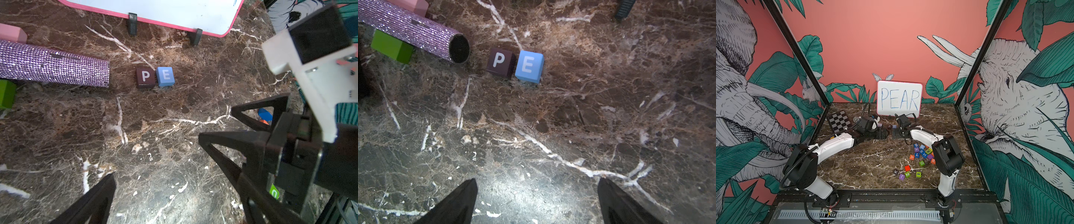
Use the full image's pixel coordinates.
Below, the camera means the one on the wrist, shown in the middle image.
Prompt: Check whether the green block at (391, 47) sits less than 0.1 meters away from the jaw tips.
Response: No.

